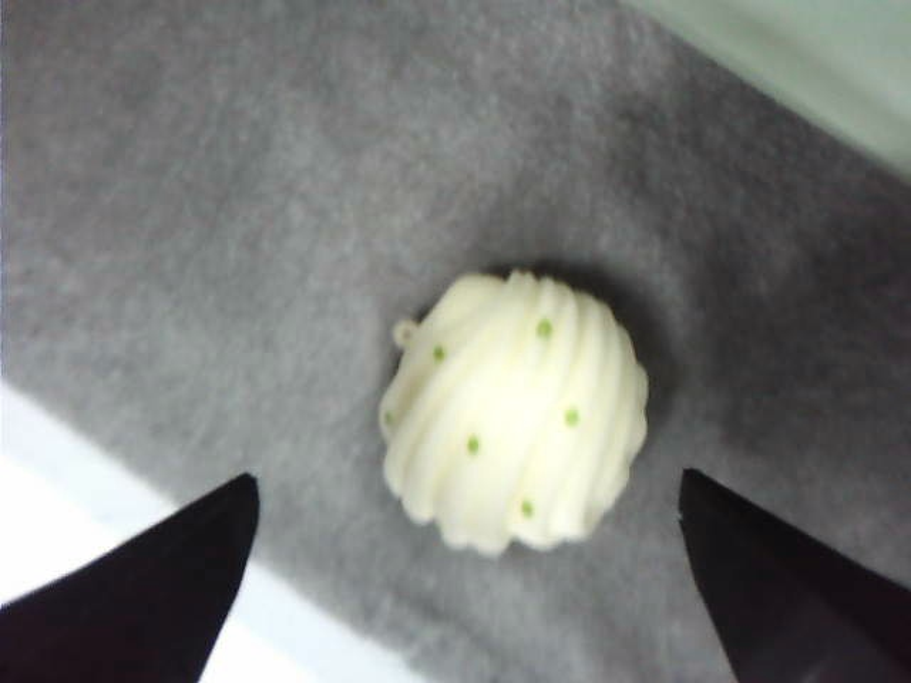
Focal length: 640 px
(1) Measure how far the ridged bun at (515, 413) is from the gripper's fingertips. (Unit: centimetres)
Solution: 1.8 centimetres.
